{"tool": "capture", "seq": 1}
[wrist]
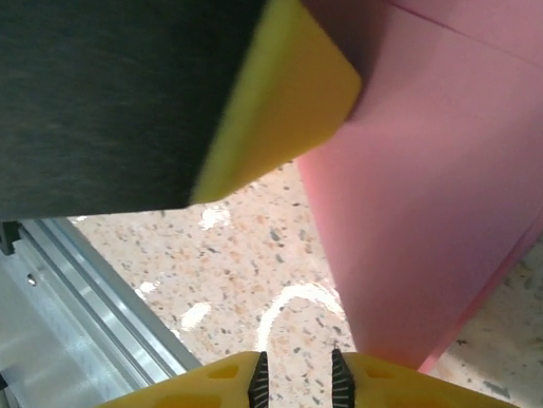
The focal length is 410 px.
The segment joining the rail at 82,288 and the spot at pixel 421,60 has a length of 0.242 m.
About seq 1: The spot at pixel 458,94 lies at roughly 0.075 m from the camera.
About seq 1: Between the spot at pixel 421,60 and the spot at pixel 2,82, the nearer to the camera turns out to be the spot at pixel 2,82.
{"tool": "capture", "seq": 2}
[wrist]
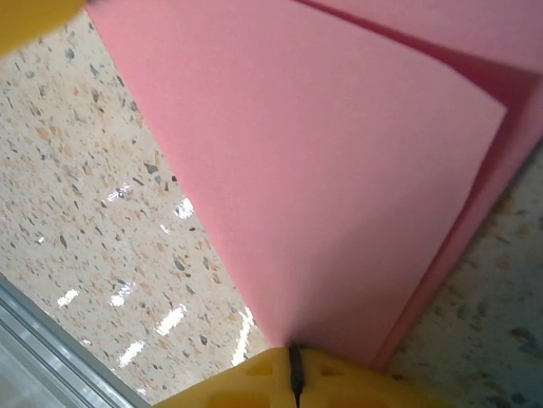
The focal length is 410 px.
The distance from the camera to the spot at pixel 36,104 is 0.110 m.
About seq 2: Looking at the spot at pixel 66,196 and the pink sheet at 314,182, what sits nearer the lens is the pink sheet at 314,182.
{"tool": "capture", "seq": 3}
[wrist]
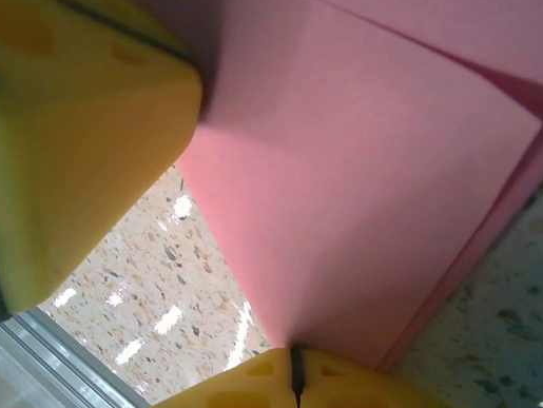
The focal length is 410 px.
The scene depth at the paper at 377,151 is 0.058 m.
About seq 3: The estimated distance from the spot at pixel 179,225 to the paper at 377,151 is 0.054 m.
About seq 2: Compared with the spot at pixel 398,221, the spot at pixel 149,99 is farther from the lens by 0.022 m.
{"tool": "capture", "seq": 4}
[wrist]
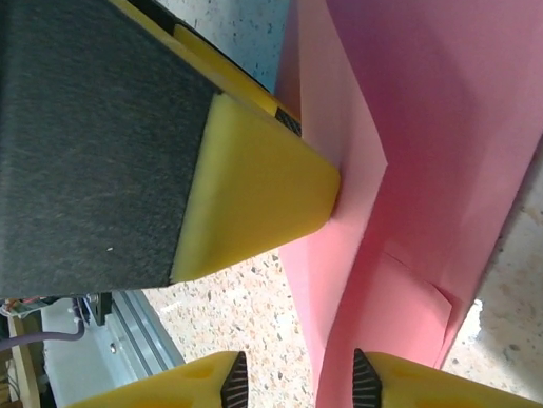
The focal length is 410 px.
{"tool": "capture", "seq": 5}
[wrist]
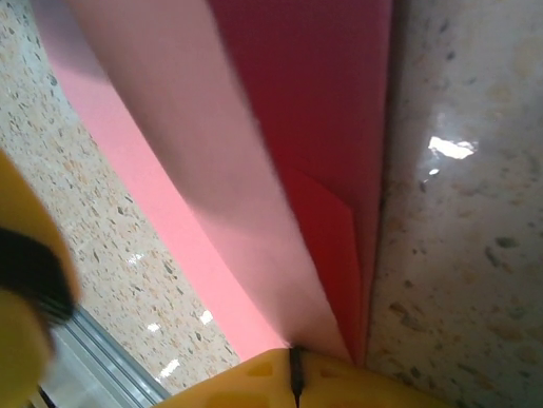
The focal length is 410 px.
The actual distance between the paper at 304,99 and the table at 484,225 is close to 0.028 m.
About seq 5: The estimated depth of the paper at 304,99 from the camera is 0.057 m.
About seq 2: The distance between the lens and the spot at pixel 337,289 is 0.074 m.
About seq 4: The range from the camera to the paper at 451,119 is 0.097 m.
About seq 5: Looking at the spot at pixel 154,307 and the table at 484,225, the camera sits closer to the table at 484,225.
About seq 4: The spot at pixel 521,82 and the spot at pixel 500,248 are 0.036 m apart.
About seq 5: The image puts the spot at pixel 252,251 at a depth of 0.082 m.
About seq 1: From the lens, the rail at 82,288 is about 0.256 m away.
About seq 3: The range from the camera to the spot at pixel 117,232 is 0.115 m.
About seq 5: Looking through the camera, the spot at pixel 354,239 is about 0.063 m away.
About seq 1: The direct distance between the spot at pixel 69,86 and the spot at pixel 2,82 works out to 0.007 m.
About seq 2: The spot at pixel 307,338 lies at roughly 0.086 m from the camera.
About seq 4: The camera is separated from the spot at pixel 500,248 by 0.091 m.
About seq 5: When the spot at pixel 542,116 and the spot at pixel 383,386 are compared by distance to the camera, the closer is the spot at pixel 542,116.
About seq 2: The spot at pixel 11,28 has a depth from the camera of 0.067 m.
